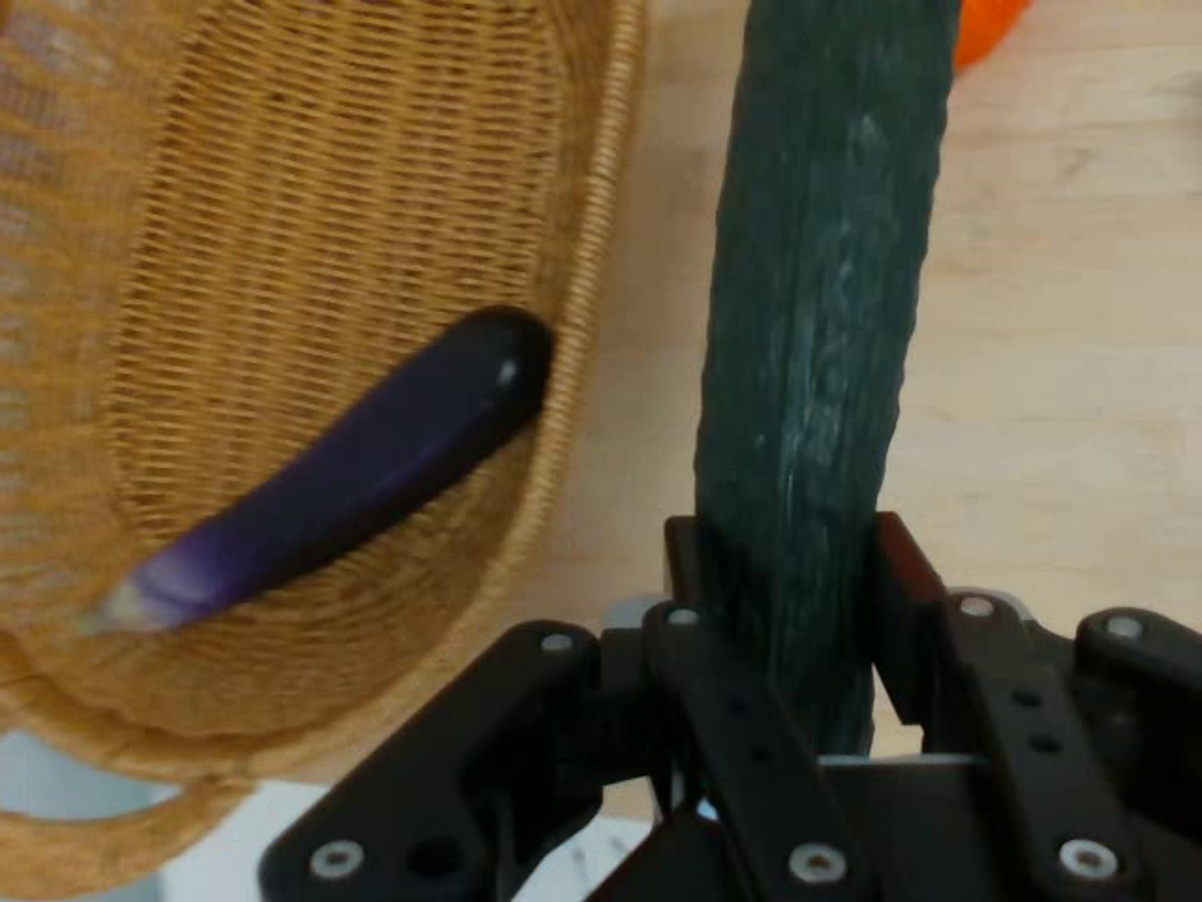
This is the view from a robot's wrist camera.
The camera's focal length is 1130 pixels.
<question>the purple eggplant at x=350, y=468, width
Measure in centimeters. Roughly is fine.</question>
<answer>Around 4 centimeters across.</answer>
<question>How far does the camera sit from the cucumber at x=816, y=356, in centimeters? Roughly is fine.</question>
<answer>About 17 centimeters from the camera.</answer>
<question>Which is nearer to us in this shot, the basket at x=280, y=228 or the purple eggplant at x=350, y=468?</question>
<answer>Closer: the purple eggplant</answer>
